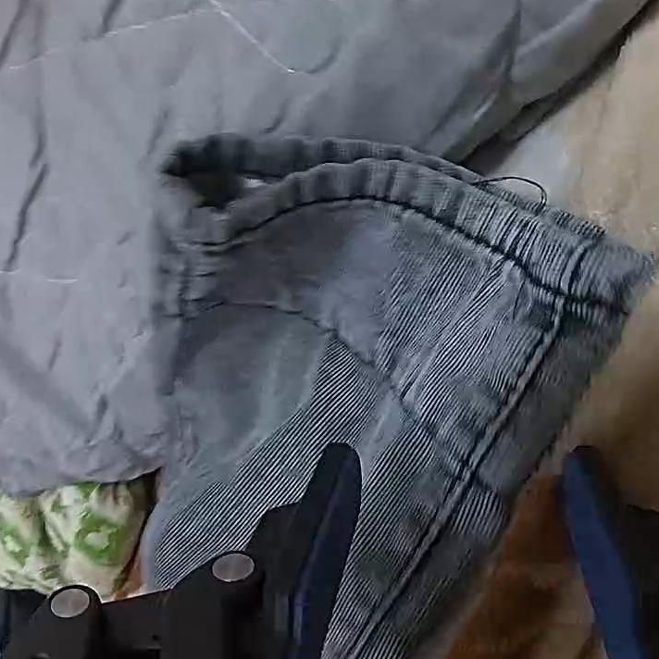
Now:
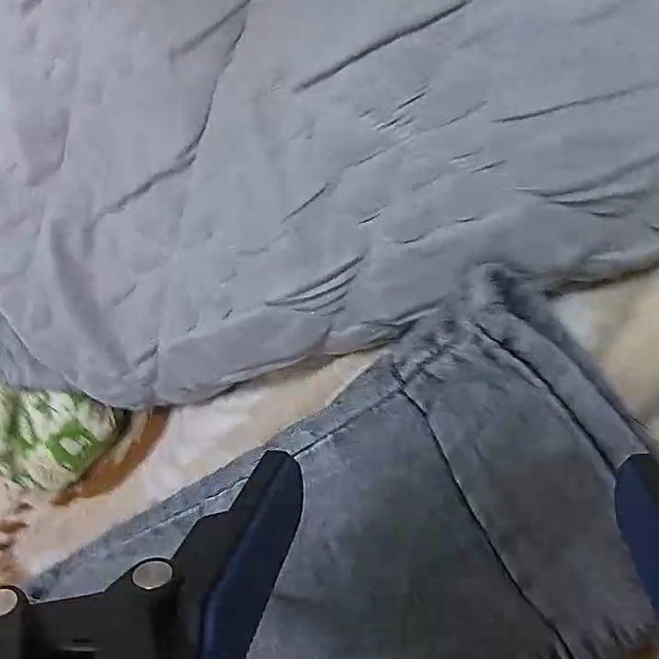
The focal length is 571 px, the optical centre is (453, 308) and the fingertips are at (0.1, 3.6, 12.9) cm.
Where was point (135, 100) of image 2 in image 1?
out of view
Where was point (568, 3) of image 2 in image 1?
out of view
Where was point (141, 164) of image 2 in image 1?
[11, 197]
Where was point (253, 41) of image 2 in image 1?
[56, 15]
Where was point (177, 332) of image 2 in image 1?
[112, 369]
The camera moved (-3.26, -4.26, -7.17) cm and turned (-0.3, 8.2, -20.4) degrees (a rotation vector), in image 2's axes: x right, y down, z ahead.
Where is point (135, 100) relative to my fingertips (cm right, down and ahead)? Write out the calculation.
Same point in image 1: out of view, so can't triangulate
Depth ≈ 20.5 cm
Right of the camera ≈ -13.6 cm
Down from the camera ≈ -8.9 cm
Offset = (right, down, depth) - fingertips = (-13.6, -8.9, 20.5) - (0.1, 3.6, 12.9) = (-13.7, -12.5, 7.6) cm
Between the fingers? no
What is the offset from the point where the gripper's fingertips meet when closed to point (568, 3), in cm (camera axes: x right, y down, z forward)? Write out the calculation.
Same point in image 1: out of view, so can't triangulate
Depth ≈ 15.9 cm
Right of the camera ≈ 3.6 cm
Down from the camera ≈ -9.6 cm
Offset = (right, down, depth) - fingertips = (3.6, -9.6, 15.9) - (0.1, 3.6, 12.9) = (3.5, -13.2, 3.0) cm
Between the fingers? no
